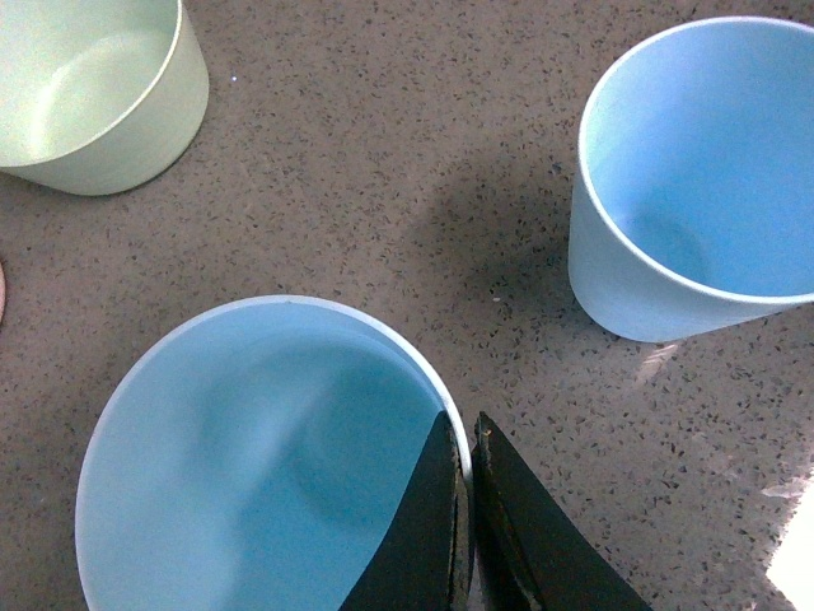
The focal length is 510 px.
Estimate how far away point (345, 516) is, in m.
0.17
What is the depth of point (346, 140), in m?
0.24
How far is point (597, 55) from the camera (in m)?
0.23
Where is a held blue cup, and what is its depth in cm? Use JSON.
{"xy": [255, 470], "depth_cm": 15.2}
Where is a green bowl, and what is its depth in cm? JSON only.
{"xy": [96, 91], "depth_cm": 26.9}
